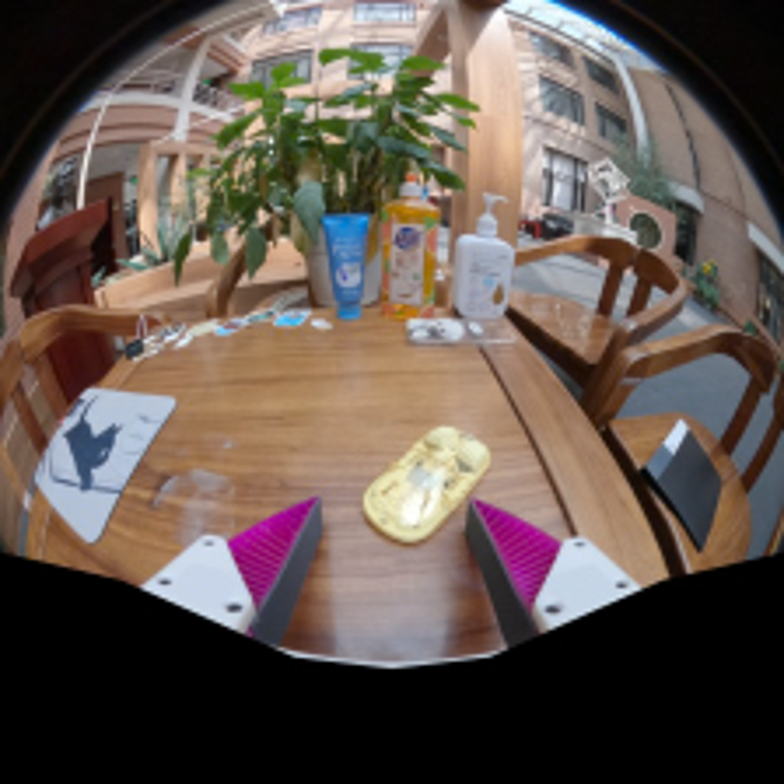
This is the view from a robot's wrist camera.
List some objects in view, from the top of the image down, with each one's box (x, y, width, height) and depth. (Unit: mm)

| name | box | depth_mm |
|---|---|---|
| orange dish soap bottle | [382, 172, 59, 146] | 368 |
| clear plastic lid | [399, 172, 25, 24] | 347 |
| white pump bottle | [452, 192, 62, 126] | 422 |
| blue squeeze tube | [322, 214, 49, 104] | 385 |
| wooden chair | [508, 234, 182, 158] | 813 |
| small sticker | [273, 308, 39, 21] | 460 |
| clear plastic tray | [406, 318, 112, 28] | 401 |
| small sticker | [214, 318, 31, 18] | 449 |
| yellow soap dish | [364, 427, 126, 115] | 200 |

